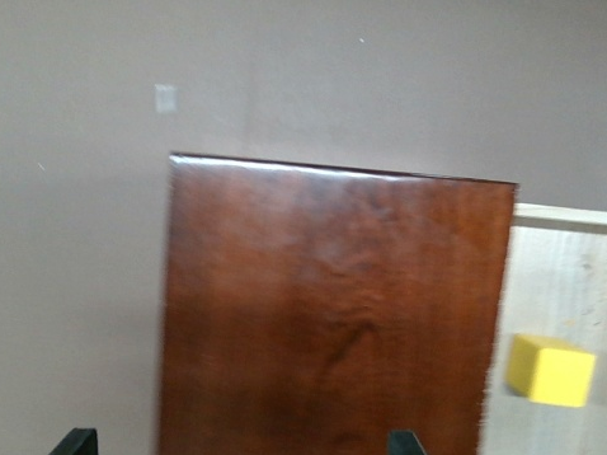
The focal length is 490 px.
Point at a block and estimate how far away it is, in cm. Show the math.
Location: (550, 370)
Endpoints: (543, 403), (556, 338)
Span in the image = sqrt((556 - 543)^2 + (403 - 338)^2) = 66 px
Real span ≈ 5.9 cm
Depth = focal length * real span / span in the image = 490 * 5.9 / 66 = 43.8 cm
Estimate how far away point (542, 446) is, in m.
0.482
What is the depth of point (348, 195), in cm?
36.3
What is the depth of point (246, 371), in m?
0.378
